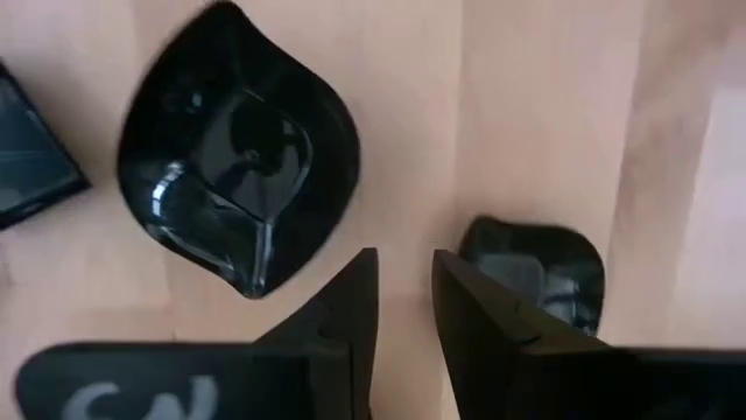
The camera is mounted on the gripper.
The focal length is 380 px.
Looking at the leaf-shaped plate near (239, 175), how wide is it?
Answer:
approx. 9 cm
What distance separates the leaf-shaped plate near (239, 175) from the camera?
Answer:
approx. 14 cm
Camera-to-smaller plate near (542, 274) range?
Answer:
approx. 17 cm
